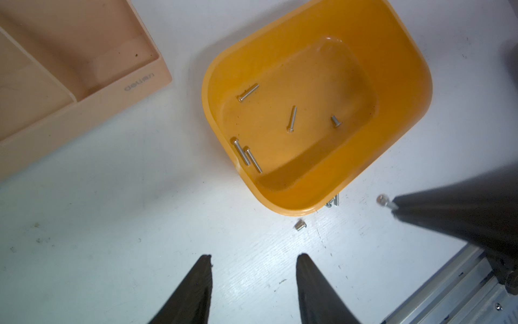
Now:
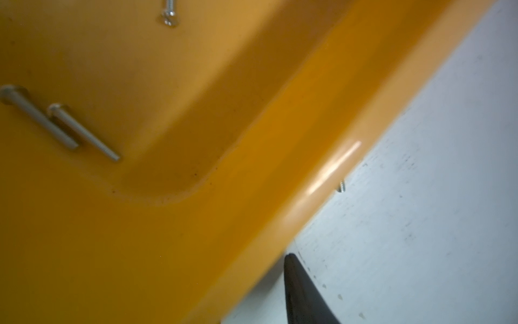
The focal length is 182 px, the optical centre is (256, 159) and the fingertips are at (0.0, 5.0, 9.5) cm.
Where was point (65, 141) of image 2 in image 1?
[247, 161]
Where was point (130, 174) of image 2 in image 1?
[263, 179]
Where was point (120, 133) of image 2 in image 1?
[263, 163]
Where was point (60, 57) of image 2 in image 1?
[251, 133]
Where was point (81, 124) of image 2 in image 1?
[252, 156]
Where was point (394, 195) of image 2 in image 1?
[357, 213]
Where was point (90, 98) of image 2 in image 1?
[257, 148]
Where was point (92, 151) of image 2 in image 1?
[253, 167]
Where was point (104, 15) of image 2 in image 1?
[268, 123]
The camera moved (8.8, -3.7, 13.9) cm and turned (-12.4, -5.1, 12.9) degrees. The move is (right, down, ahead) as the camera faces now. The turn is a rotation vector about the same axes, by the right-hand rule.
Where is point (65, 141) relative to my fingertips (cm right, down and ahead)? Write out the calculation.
Match in image 1: (247, 161)
Lens distortion: small
Without the rotation = (247, 161) rotated by (12.4, 5.1, -12.9) degrees = (259, 122)
Parallax in x = 259 - 65 = 194 px
Pixels from centre = 259 - 256 = 3 px
Depth = (focal length * move right - pixels from centre * move ahead) / parallax = (182 * 8.8 - 3 * 13.9) / 194 = (1601.6 - 41.7) / 194 = 1559.9 / 194 = 8.0 cm
Right of the camera = (x - centre x) * depth / focal length = (65 - 256) * 8.0 / 182 = -8.4 cm
Down from the camera = (y - centre y) * depth / focal length = (141 - 159) * 8.0 / 182 = -0.8 cm
From the fingertips = (right, down, depth) - fingertips = (-8.4, -0.8, 8.0) - (0.0, 5.0, 9.5) = (-8.4, -5.8, -1.5) cm
Is that point where the fingertips would close? no
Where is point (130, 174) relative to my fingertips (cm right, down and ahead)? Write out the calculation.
Match in image 1: (263, 179)
Lens distortion: small
Without the rotation = (263, 179) rotated by (12.4, 5.1, -12.9) degrees = (279, 136)
Parallax in x = 279 - 130 = 149 px
Pixels from centre = 279 - 256 = 23 px
Depth = (focal length * move right - pixels from centre * move ahead) / parallax = (182 * 8.8 - 23 * 13.9) / 149 = (1601.6 - 319.7) / 149 = 1281.9 / 149 = 8.6 cm
Right of the camera = (x - centre x) * depth / focal length = (130 - 256) * 8.6 / 182 = -6.0 cm
Down from the camera = (y - centre y) * depth / focal length = (174 - 159) * 8.6 / 182 = 0.7 cm
From the fingertips = (right, down, depth) - fingertips = (-6.0, 0.7, 8.6) - (0.0, 5.0, 9.5) = (-6.0, -4.3, -0.9) cm
Is that point where the fingertips would close? no
